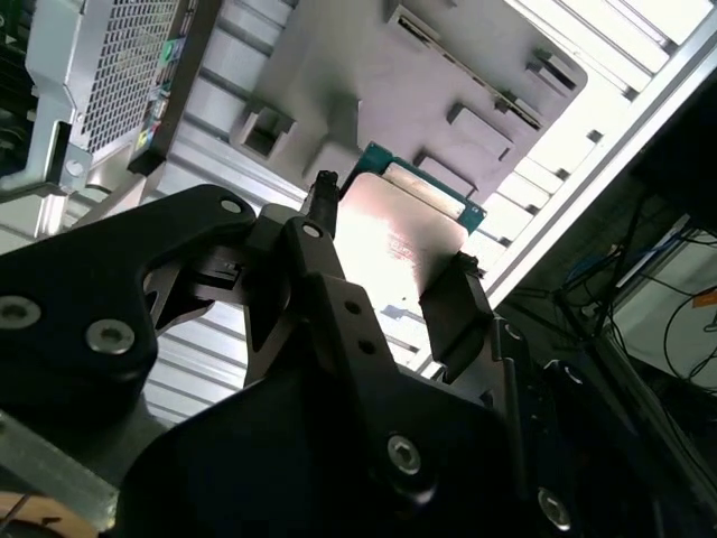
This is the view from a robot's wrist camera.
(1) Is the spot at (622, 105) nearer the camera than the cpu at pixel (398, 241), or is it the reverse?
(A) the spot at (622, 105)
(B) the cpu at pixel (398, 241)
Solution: B
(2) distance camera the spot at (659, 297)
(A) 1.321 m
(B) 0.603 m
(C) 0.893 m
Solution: A
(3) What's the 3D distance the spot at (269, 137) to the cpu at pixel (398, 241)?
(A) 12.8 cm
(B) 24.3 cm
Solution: B
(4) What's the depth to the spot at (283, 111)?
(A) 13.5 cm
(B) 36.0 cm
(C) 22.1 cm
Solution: B
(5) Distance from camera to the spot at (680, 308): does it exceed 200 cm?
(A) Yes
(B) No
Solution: B
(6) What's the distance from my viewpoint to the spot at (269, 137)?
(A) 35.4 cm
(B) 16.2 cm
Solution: A
